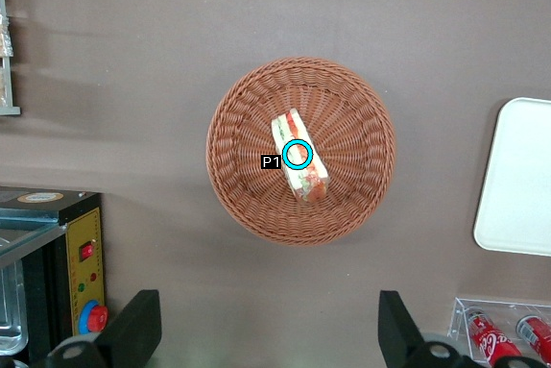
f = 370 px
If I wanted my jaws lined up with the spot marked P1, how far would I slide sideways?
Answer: Right by 11 mm
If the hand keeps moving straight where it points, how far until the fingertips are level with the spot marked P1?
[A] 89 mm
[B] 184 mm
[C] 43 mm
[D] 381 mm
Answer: D
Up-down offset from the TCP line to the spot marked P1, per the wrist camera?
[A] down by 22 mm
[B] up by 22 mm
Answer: B
